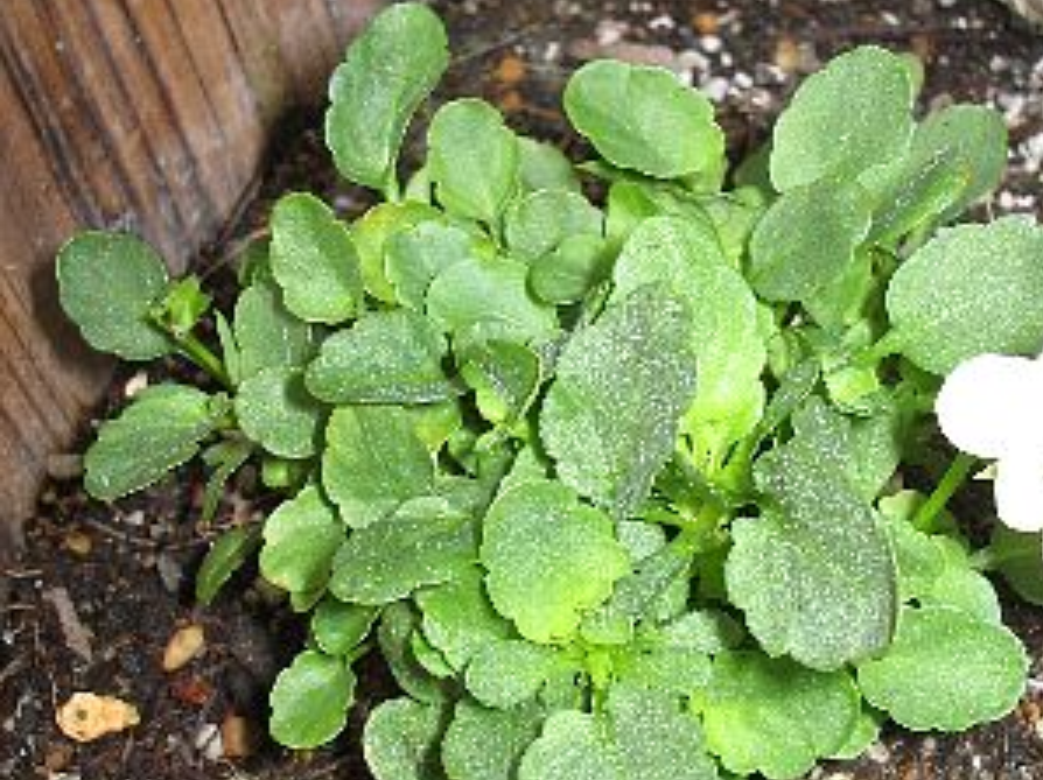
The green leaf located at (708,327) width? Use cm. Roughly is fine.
2 centimeters or so.
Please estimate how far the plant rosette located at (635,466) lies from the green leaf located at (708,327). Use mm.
Roughly 29 millimeters in a straight line.
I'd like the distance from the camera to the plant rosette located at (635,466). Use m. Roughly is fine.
Depth: 0.49 meters.
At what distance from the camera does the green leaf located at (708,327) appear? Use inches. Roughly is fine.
Its depth is about 20 inches.
